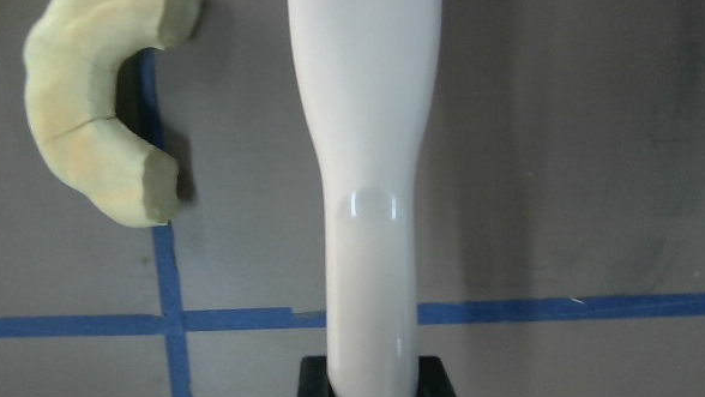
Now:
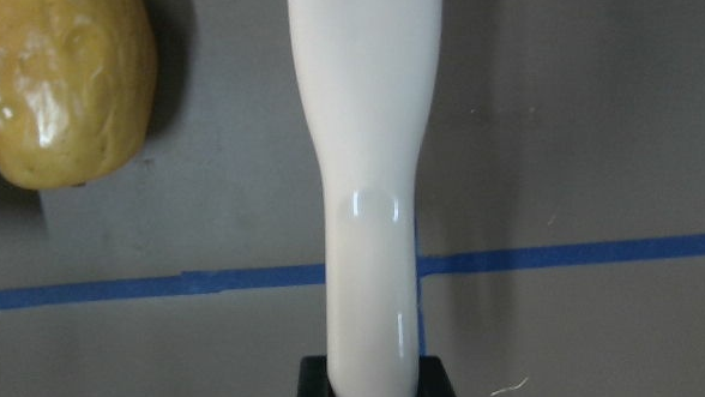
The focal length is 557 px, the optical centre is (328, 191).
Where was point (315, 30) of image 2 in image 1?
moved
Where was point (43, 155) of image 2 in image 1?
out of view
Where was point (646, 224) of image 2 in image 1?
out of view
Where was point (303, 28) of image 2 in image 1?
moved
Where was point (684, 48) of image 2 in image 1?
out of view
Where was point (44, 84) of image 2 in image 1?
out of view
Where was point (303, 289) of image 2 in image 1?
out of view
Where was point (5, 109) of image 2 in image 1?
out of view
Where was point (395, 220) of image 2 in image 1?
moved
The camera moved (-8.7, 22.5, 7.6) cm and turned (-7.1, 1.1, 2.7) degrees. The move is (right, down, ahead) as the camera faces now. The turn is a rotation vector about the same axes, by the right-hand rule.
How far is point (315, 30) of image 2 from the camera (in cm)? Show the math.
Match in image 1: it moved, so can't triangulate
Depth ≈ 14.0 cm
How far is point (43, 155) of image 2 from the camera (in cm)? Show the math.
Match in image 1: out of view, so can't triangulate
Depth ≈ 18.8 cm
